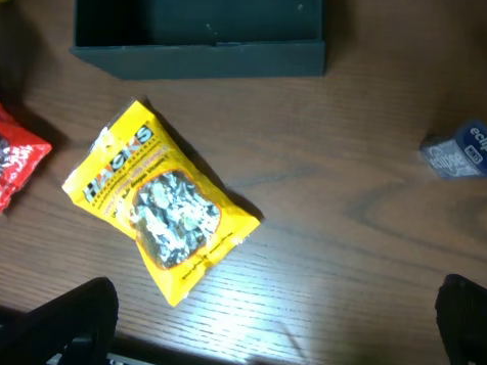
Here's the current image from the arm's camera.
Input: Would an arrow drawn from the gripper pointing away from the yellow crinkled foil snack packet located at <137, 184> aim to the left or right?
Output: right
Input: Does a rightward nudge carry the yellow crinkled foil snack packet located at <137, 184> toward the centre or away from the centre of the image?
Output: toward the centre
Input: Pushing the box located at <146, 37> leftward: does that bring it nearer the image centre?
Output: no
